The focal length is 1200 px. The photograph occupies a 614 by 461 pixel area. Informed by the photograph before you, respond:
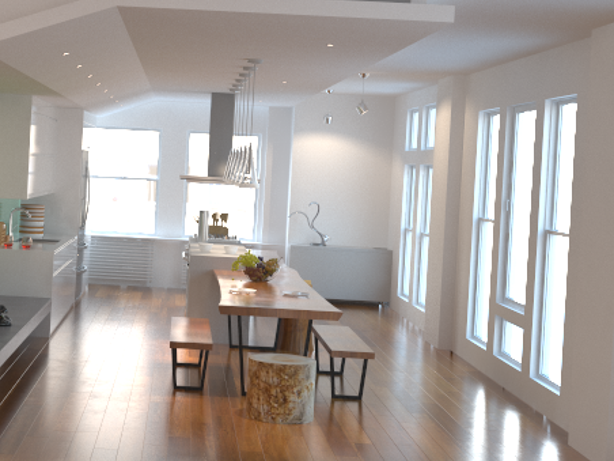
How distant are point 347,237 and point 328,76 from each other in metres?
5.58

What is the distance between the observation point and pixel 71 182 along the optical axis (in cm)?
1358

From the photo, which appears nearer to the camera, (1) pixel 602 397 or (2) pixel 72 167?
(1) pixel 602 397

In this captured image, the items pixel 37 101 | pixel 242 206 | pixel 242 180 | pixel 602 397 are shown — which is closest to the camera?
pixel 602 397

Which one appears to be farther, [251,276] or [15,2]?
[251,276]

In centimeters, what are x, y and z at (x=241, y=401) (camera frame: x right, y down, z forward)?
(-48, 124, 879)

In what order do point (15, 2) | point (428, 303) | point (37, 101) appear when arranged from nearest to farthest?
point (15, 2) → point (37, 101) → point (428, 303)

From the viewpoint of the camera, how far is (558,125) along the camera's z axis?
9.43 meters

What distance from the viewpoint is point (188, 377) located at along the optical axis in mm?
9625

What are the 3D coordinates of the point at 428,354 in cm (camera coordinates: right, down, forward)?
(114, 118, 1183)

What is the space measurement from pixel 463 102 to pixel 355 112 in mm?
3948

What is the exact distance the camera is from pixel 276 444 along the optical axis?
754cm

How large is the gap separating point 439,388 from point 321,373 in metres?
0.98

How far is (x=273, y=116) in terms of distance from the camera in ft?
53.4

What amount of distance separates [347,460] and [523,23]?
9.79 feet

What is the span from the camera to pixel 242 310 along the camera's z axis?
8.64 meters

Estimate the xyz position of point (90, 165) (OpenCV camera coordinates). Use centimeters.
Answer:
(-272, -82, 1494)

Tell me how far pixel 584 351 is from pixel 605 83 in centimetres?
169

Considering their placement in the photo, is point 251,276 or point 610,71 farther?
point 251,276

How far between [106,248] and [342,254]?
10.6 feet

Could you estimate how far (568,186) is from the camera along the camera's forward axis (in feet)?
30.2

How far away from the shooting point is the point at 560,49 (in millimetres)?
9141

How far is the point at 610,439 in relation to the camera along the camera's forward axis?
7.52 meters
